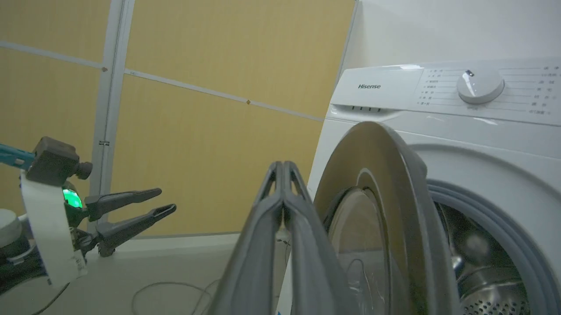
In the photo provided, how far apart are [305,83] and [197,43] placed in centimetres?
57.6

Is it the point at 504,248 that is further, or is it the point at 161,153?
the point at 161,153

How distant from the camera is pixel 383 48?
105.4 cm

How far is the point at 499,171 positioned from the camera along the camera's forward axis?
28.4 cm

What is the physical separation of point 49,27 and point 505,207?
4.119 ft

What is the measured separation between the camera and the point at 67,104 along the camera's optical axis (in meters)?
0.737

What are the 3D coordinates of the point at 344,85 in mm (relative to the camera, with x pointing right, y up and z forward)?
(169, 184, 554)

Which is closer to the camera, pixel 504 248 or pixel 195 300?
pixel 504 248

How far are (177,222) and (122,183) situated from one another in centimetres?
29.5

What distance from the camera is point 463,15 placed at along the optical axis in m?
0.803

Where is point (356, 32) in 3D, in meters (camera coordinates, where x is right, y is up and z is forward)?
(0.433, 0.694, 1.178)

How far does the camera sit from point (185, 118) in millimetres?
923

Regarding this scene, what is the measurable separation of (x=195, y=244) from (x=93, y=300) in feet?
1.423

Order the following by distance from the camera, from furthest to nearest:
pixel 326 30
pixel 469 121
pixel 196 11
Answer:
pixel 326 30, pixel 196 11, pixel 469 121

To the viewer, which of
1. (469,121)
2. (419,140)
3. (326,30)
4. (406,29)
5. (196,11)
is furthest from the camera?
(326,30)

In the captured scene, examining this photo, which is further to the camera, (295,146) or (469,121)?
(295,146)

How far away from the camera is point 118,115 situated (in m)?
0.808

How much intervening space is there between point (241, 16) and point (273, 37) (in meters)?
0.176

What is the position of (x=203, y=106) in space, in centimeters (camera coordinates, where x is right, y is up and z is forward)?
(-33.4, 22.2, 94.9)

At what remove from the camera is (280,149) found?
3.932 feet

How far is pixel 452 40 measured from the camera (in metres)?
0.826

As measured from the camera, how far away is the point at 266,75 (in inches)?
41.82

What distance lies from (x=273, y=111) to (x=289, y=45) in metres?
0.347
